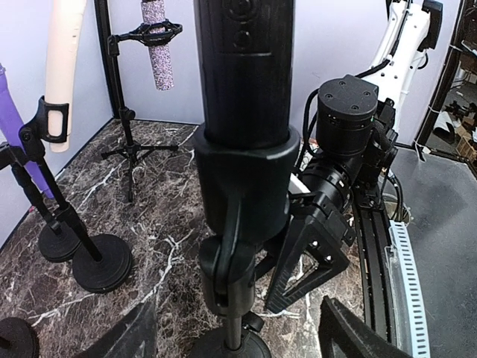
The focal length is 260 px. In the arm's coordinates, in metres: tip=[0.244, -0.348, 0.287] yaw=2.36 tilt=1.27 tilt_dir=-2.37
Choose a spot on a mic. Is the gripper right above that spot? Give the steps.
Mic: pixel (67, 16)
Spot straight below the gripper: below the picture
Error right in the picture ≈ -0.151 m
Error up in the picture ≈ 0.184 m
Picture right, in the arm's axes = (cos(yaw), sin(yaw)) = (cos(2.36), sin(2.36)) = (-0.710, 0.704)
Picture up, in the arm's axes = (-sin(yaw), cos(yaw)) = (-0.704, -0.710)
Move = error right × picture right + error up × picture up = -0.151 × (-0.710, 0.704) + 0.184 × (-0.704, -0.710) = (-0.022, -0.237) m
Goal = tip + move = (0.244, -0.348) + (-0.022, -0.237) = (0.222, -0.585) m
Length of the move = √((-0.022)² + (-0.237)²) = 0.238 m
Lined up (within 0.02 m)? 0.238 ≥ 0.02, so no
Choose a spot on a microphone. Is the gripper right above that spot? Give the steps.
Microphone: pixel (12, 124)
Spot straight below the gripper: below the picture
Error right in the picture ≈ -0.282 m
Error up in the picture ≈ 0.192 m
Picture right, in the arm's axes = (cos(yaw), sin(yaw)) = (cos(2.36), sin(2.36)) = (-0.710, 0.704)
Picture up, in the arm's axes = (-sin(yaw), cos(yaw)) = (-0.704, -0.710)
Move = error right × picture right + error up × picture up = -0.282 × (-0.710, 0.704) + 0.192 × (-0.704, -0.710) = (0.065, -0.335) m
Goal = tip + move = (0.244, -0.348) + (0.065, -0.335) = (0.309, -0.683) m
Length of the move = √(0.065² + (-0.335)²) = 0.341 m
Lined up (within 0.02 m)? 0.341 ≥ 0.02, so no
